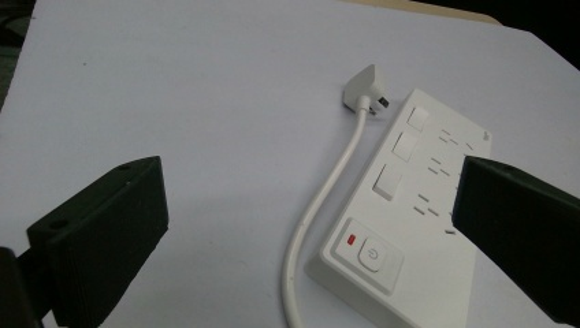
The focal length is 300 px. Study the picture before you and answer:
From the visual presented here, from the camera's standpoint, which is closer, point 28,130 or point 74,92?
point 28,130

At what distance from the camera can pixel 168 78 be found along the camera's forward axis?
230mm

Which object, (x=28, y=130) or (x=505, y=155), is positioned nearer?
(x=28, y=130)

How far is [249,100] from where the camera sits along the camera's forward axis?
0.242 metres

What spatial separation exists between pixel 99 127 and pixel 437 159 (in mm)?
239

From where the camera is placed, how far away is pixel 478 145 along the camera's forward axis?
254 mm

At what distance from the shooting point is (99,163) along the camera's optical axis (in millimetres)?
173

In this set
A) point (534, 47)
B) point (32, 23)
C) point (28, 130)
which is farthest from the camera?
point (534, 47)

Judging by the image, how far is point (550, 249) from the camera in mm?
66

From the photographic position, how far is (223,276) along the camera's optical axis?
15.6 centimetres

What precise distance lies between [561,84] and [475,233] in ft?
1.856

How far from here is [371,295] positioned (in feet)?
0.492

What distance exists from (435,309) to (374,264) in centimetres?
3.9

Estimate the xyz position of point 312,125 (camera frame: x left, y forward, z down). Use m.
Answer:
(-0.020, 0.245, -0.032)

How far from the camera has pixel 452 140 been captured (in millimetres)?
248

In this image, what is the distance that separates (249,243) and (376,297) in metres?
0.074

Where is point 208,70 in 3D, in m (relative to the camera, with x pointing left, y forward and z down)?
(0.067, 0.249, -0.079)
